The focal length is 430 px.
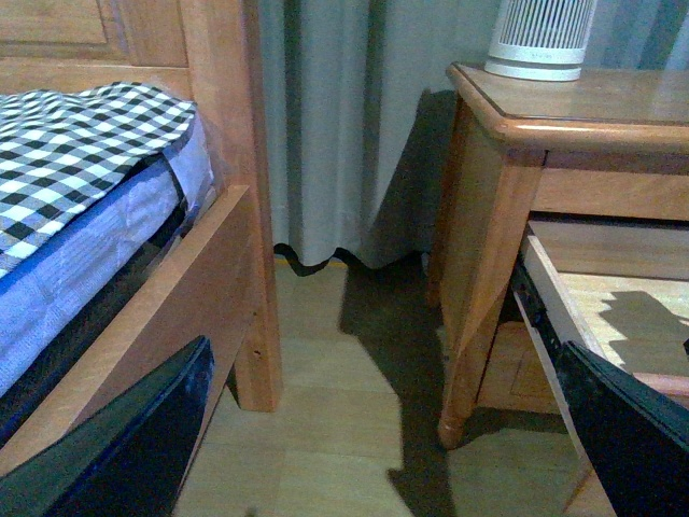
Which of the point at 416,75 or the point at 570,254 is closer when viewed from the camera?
the point at 570,254

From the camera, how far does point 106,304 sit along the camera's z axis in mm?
281

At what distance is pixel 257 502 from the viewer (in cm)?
56.8

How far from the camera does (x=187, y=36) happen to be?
0.404m

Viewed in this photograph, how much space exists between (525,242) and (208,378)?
404 mm

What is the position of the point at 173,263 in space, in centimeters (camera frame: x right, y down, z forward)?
(-13.3, -0.1, 33.4)

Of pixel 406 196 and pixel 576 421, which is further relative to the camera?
pixel 406 196

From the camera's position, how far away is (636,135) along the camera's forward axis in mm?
375

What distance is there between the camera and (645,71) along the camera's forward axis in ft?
2.241

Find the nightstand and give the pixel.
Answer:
(603, 102)

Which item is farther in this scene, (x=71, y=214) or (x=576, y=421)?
(x=71, y=214)

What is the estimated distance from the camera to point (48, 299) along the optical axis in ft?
0.760

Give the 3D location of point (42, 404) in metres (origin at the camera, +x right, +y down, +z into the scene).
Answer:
(-0.153, 0.071, 0.216)

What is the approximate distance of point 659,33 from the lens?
29.23 inches

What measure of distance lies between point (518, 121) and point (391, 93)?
1.526 feet

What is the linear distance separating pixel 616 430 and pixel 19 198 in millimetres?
288

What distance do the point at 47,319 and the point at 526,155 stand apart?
1.288 feet

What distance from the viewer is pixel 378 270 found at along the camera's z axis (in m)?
1.095
